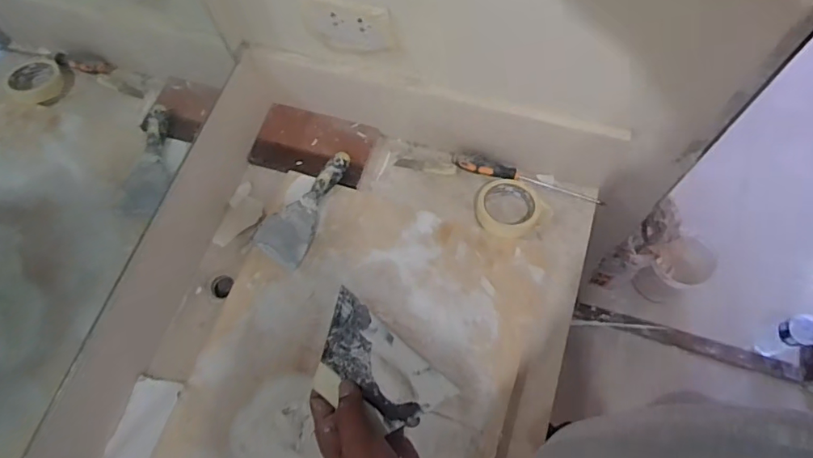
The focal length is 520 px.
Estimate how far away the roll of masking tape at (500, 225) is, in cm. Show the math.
Opposite edges: (474, 209), (542, 209)
Real size across the line of sight ≈ 10.7 cm
Apparent size = 542 − 474 = 68 px
Distance = focal length × real size / apparent size = 520 × 10.7 / 68 = 81.8 cm
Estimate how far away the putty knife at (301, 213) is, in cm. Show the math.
Opposite edges: (341, 151), (283, 266)
Real size across the line of sight ≈ 20.4 cm
Apparent size = √((341 − 283)² + (266 − 151)²) = 129 px
Distance = focal length × real size / apparent size = 520 × 20.4 / 129 = 82.2 cm
